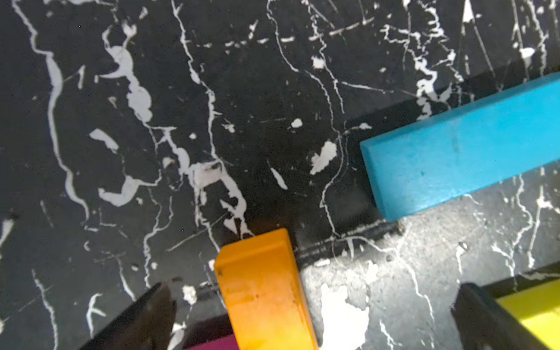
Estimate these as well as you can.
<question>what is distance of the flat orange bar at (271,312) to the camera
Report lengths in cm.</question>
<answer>~11.9 centimetres</answer>
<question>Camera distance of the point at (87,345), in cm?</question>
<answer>~8.0 centimetres</answer>
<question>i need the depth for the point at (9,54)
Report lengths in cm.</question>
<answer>~11.6 centimetres</answer>
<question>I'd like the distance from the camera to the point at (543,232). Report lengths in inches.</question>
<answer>~4.7 inches</answer>
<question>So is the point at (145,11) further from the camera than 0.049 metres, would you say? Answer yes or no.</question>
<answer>Yes</answer>
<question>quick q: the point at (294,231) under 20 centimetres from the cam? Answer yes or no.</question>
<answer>Yes</answer>
